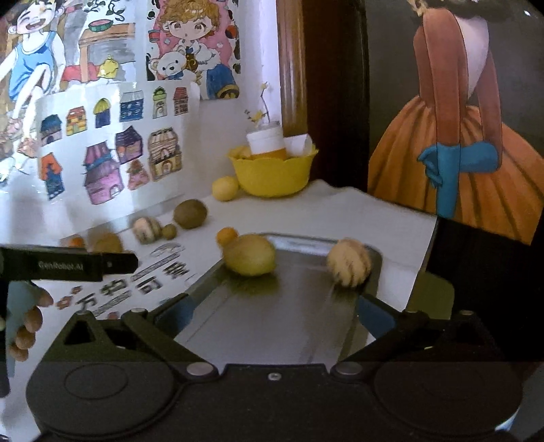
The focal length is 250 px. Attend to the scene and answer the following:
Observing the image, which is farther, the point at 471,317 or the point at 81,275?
the point at 81,275

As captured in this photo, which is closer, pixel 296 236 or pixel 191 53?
pixel 296 236

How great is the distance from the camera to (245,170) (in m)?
0.533

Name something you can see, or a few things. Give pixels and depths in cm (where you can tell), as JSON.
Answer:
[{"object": "yellow round fruit", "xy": [225, 187], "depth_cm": 55.9}, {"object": "yellow bowl", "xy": [272, 173], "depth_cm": 52.1}, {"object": "small orange", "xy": [227, 236]}, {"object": "yellow oval fruit", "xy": [250, 254], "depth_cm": 30.6}, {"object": "metal tray", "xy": [279, 306], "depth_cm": 27.9}, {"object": "pale striped round fruit", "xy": [349, 262], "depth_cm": 27.1}]

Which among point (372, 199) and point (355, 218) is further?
point (372, 199)

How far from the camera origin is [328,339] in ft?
0.753

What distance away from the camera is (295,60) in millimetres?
535

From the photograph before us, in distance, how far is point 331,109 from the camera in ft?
2.269

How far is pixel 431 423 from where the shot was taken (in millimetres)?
32

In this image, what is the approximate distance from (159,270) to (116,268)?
0.166m

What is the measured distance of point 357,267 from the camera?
0.269 m

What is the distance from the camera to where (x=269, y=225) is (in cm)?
46.3

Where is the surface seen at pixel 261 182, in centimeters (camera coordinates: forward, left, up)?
(54.0, 2.8, 11.1)

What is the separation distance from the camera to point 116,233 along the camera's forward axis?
0.450 m

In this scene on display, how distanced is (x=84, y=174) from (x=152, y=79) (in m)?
0.233

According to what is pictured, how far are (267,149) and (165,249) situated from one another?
0.301m

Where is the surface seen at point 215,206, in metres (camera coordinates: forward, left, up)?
(0.554, 0.130, 0.062)

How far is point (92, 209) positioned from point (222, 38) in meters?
0.496
